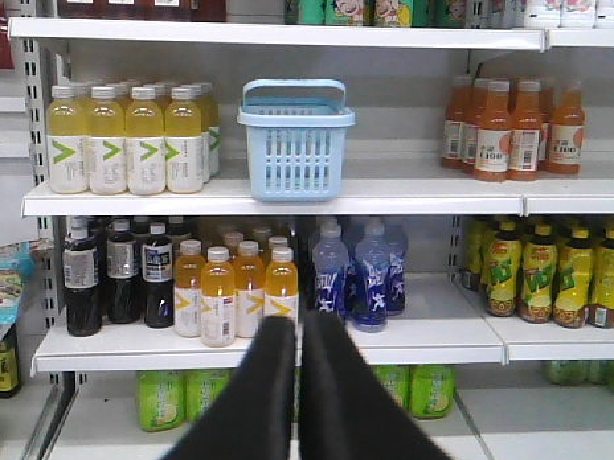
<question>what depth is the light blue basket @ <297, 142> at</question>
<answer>Its depth is about 1.08 m.</answer>
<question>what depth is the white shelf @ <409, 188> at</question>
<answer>Its depth is about 1.24 m.</answer>
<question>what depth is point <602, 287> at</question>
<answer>Its depth is about 1.33 m.</answer>
